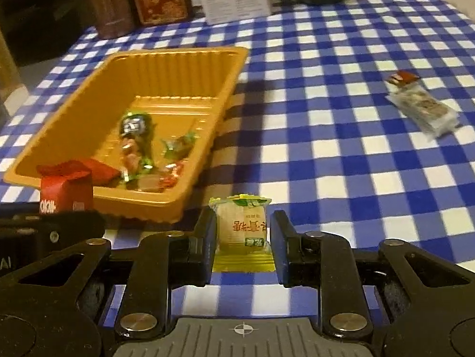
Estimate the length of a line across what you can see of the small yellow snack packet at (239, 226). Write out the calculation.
Actual span ≈ 2.4 cm
Edge pixels: (239, 194), (239, 252)
Span in the image = 252 - 194 = 58 px
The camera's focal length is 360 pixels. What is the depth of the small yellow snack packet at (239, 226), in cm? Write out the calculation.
Distance from the camera = focal length * actual span / span in the image = 360 * 2.4 / 58 = 14.9 cm
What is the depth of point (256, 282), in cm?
26.5
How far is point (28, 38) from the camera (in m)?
0.950
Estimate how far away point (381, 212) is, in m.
0.296
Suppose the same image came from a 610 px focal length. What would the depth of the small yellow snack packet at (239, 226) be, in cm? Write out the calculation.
Distance from the camera = focal length * actual span / span in the image = 610 * 2.4 / 58 = 25.2 cm
